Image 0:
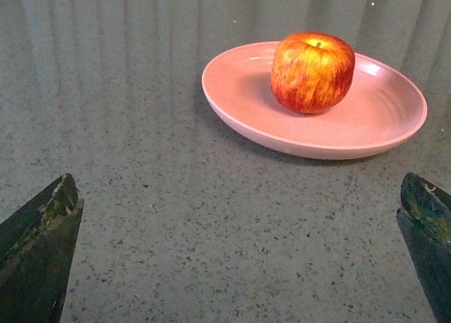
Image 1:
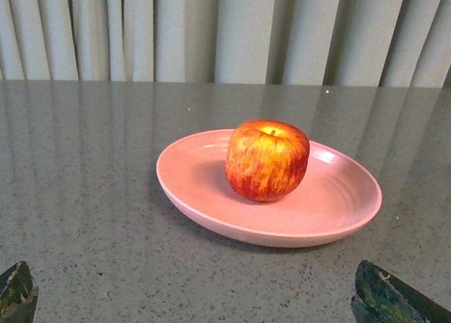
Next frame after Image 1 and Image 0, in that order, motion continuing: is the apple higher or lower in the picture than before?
higher
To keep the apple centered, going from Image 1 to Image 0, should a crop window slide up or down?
up
